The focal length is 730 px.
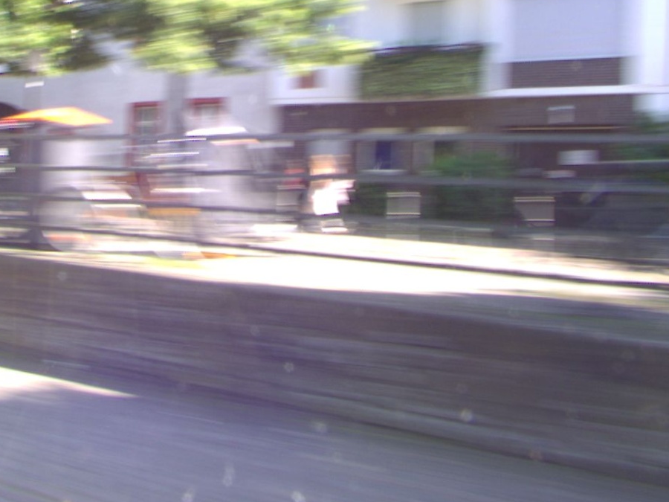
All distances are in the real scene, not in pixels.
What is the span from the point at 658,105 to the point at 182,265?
14034 mm

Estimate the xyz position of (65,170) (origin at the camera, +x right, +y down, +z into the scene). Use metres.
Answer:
(-2.52, -0.72, 6.52)

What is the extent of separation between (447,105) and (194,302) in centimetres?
1451

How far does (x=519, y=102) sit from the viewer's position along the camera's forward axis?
712 inches

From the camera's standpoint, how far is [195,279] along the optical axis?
17.2 ft

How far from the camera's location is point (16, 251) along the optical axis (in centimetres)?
617

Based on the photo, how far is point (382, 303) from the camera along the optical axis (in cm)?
480

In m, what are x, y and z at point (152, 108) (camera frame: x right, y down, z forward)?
(-5.71, -4.31, 22.18)

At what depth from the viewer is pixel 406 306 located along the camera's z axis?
4680 mm

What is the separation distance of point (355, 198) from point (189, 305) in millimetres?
14430

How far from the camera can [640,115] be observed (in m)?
17.2

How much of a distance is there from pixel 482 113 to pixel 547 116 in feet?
4.63

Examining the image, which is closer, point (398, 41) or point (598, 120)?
point (598, 120)

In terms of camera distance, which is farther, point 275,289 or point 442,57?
point 442,57

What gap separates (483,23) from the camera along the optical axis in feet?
60.2

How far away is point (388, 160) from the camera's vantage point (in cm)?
1975

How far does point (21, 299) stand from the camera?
5952 millimetres

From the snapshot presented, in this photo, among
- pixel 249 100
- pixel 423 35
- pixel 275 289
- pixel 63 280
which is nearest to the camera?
pixel 275 289

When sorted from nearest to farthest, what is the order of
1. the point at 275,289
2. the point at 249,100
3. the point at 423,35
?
the point at 275,289 < the point at 423,35 < the point at 249,100

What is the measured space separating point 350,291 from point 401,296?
1.16ft

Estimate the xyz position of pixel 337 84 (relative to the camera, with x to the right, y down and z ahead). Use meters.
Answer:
(0.04, -4.25, 19.49)

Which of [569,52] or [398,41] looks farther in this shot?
[398,41]

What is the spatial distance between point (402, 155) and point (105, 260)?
13963mm
